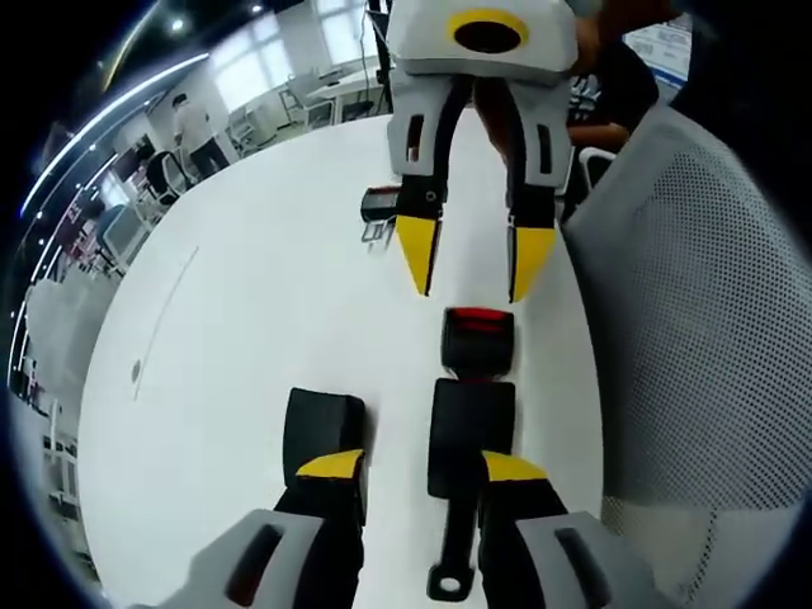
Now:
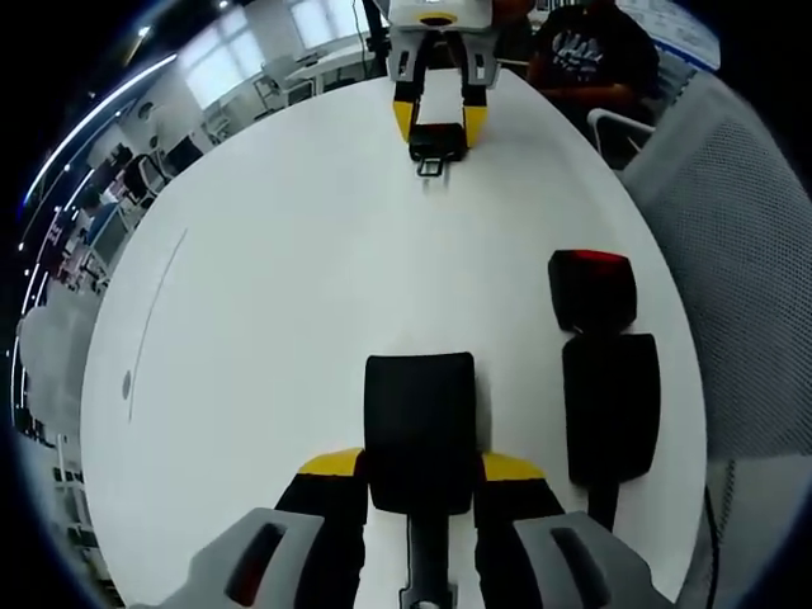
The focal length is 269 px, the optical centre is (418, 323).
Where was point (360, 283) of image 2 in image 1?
[314, 317]
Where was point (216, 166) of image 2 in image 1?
[232, 184]
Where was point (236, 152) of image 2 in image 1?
[251, 173]
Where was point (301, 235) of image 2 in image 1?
[283, 271]
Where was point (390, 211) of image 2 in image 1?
[347, 260]
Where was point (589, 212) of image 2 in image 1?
hidden
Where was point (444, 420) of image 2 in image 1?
[333, 418]
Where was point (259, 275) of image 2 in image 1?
[249, 298]
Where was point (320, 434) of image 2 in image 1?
[270, 419]
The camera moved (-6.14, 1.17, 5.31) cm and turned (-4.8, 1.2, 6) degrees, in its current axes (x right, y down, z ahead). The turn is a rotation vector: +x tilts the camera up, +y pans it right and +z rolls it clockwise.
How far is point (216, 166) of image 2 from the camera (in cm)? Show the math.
In image 1: (232, 184)
Lens distortion: too large to triangulate
Depth by eye ≈ 36.0 cm
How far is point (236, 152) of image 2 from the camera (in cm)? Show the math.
In image 1: (251, 173)
Lens distortion: too large to triangulate
Depth by eye ≈ 35.8 cm
